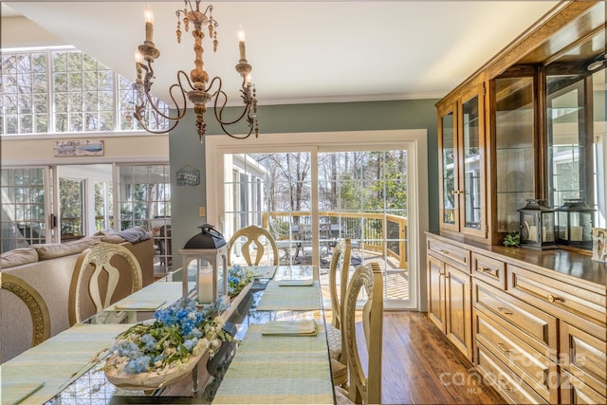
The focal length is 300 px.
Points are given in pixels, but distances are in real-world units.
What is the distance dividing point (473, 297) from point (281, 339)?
148 cm

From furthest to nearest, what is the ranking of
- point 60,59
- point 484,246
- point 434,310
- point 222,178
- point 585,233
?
point 60,59, point 222,178, point 434,310, point 484,246, point 585,233

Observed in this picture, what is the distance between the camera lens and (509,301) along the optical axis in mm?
1645

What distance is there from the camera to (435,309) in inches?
104

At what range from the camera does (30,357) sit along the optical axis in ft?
3.66

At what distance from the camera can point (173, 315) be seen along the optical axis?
1032 mm

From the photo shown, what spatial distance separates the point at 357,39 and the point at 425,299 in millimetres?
2580

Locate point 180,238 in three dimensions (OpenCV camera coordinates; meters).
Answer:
(-1.36, 0.40, 3.27)

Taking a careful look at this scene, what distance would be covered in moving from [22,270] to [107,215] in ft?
14.0

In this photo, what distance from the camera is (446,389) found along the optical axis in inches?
76.3

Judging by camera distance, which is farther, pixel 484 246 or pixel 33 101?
pixel 33 101

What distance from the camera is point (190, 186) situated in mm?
3264

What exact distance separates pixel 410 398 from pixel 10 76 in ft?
22.6

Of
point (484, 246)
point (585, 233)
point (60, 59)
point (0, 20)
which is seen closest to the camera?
point (0, 20)

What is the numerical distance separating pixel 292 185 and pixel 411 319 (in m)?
1.83

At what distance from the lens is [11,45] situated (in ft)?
12.5

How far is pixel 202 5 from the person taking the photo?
5.65 ft

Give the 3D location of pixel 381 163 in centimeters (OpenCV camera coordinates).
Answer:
(85, -42, 321)

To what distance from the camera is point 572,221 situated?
1755mm

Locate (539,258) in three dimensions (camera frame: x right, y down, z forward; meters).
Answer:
(1.27, 0.30, 1.59)

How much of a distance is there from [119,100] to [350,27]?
446 centimetres

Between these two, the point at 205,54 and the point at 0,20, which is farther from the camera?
the point at 205,54
